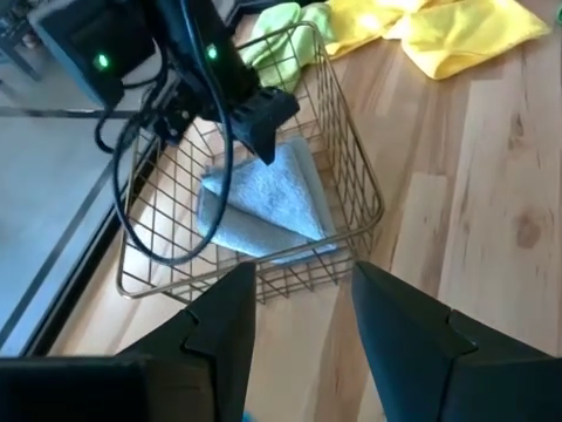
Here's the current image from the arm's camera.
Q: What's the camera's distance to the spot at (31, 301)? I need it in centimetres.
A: About 179.0 centimetres from the camera.
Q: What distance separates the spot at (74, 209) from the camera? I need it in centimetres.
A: Somewhere near 208.6 centimetres.
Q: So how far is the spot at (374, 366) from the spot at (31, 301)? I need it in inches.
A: Estimated: 84.1 inches.
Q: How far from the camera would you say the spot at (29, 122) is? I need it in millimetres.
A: About 2791 millimetres.
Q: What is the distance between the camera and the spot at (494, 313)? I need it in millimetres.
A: Its depth is about 318 millimetres.
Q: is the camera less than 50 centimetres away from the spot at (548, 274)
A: Yep.
